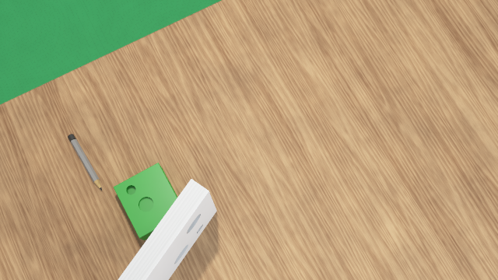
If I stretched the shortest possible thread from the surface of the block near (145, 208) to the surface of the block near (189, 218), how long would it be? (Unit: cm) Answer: 0.5 cm
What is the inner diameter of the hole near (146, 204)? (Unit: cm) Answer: 1.9 cm
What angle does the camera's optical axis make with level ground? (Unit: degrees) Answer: 75°
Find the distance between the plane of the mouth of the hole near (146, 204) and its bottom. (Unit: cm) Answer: 0.5 cm
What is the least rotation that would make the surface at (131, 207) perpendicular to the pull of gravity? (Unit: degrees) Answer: 0°
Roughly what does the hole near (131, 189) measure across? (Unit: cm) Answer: 1.2 cm
